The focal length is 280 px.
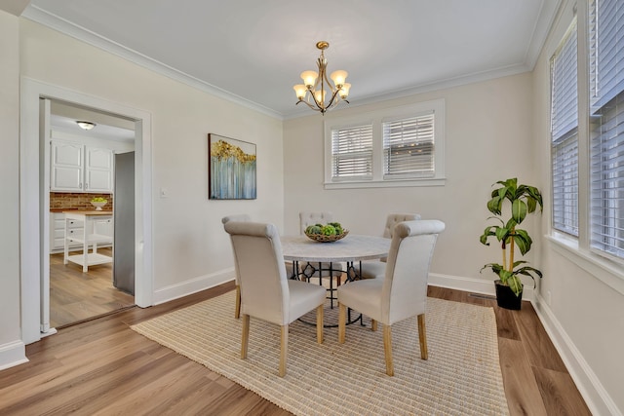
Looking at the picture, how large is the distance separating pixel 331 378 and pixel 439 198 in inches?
103

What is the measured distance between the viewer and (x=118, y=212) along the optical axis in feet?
11.7

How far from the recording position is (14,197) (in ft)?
6.34

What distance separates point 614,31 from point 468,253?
2.52 metres

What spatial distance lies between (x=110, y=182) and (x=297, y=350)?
6524mm

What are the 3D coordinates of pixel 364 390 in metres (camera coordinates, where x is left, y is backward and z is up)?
(-0.30, -1.62, -1.05)

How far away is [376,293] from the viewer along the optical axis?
1.87m

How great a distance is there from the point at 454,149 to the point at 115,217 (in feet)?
14.2

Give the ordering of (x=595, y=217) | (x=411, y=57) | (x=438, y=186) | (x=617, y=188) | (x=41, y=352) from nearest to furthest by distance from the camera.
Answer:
1. (x=617, y=188)
2. (x=595, y=217)
3. (x=41, y=352)
4. (x=411, y=57)
5. (x=438, y=186)

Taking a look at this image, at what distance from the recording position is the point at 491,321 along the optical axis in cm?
251

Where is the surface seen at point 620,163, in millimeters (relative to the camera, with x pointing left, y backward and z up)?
(-1401, -1281, 204)

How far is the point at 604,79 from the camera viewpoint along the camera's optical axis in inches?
55.6

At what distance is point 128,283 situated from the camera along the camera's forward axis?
11.1ft

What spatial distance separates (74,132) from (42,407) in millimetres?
6025

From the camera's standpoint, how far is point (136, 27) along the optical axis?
237 cm

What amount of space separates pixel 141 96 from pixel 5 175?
1.39 meters

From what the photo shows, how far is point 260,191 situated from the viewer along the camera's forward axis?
14.5 feet

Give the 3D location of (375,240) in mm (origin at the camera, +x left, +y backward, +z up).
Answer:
(-591, -2609, -298)

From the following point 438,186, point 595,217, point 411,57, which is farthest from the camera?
point 438,186

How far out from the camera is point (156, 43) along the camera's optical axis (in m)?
2.61

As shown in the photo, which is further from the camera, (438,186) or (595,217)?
(438,186)

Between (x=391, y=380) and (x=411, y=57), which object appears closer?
(x=391, y=380)
